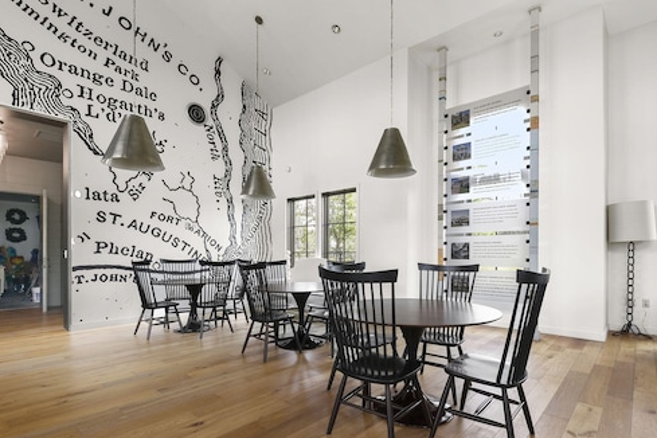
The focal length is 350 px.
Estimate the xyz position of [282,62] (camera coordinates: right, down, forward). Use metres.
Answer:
(-0.80, -2.75, 6.43)

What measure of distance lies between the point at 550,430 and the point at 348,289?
147 cm

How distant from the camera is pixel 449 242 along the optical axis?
17.5 feet

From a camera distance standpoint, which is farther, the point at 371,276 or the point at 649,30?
the point at 649,30

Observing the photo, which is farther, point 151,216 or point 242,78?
point 242,78

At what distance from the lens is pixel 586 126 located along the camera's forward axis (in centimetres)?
433

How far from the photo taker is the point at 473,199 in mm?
5159

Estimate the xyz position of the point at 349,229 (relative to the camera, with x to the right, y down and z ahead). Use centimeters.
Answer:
(38, 20, 608)

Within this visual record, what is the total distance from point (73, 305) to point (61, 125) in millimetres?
2468

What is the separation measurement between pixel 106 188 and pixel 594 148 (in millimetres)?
6445

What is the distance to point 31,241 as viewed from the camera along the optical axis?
7836mm

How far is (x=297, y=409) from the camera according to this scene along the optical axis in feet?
7.53

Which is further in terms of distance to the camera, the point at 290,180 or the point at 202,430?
the point at 290,180

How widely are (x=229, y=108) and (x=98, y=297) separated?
3873 mm

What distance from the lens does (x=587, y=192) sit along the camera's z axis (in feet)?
14.0

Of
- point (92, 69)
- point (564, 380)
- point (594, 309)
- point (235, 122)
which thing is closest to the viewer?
point (564, 380)

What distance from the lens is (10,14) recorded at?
14.7 feet

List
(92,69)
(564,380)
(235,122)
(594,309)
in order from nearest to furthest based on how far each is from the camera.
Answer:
(564,380)
(594,309)
(92,69)
(235,122)

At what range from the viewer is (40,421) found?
85.2 inches

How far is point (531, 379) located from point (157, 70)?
6424 millimetres

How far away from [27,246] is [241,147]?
5473 millimetres

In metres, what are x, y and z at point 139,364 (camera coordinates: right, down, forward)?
(-1.81, 1.40, 3.25)

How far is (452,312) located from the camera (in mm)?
2137
